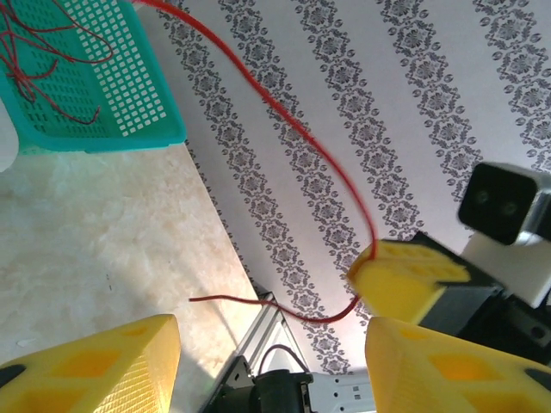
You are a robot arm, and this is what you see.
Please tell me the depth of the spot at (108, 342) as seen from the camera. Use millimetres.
74 millimetres
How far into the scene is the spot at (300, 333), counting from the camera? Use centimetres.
81.6 centimetres
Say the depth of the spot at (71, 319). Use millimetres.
368 millimetres
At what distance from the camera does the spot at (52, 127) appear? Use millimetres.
430 millimetres
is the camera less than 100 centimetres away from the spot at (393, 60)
yes
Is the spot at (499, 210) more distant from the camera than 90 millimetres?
yes
